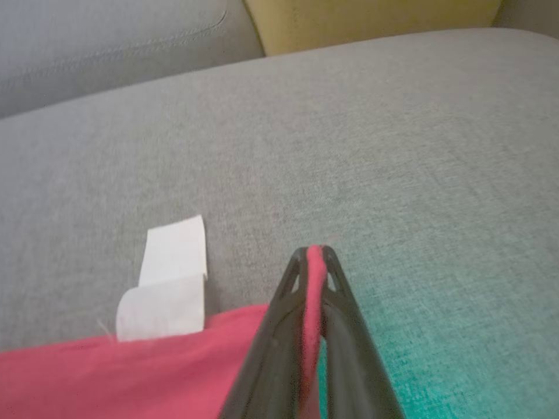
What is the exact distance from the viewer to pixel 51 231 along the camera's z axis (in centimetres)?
14.5

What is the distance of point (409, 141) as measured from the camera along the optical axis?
156 mm

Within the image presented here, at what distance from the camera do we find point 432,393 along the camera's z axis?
8.6 centimetres

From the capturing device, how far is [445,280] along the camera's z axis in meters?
0.108

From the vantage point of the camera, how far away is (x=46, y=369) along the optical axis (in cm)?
10.1

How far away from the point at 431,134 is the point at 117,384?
0.604 ft

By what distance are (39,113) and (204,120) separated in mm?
138

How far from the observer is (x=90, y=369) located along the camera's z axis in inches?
3.87

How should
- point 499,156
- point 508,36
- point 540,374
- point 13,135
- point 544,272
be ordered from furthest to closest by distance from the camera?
point 508,36 → point 13,135 → point 499,156 → point 544,272 → point 540,374

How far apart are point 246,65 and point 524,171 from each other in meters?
0.208

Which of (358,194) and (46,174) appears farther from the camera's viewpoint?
(46,174)

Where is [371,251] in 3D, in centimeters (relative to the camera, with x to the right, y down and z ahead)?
(3.9, 1.8, 11.8)

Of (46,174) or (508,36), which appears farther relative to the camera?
(508,36)

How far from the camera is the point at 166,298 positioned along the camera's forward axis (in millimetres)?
110

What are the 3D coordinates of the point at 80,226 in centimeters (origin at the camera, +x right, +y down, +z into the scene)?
(-9.3, 0.8, 14.4)

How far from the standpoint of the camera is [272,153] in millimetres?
160

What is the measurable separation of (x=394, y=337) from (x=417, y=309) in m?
0.015
